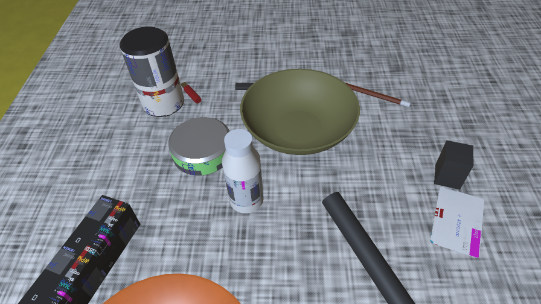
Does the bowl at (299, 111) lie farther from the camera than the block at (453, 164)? Yes
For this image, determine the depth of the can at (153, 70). 21.6 inches
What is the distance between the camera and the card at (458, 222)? 18.9 inches
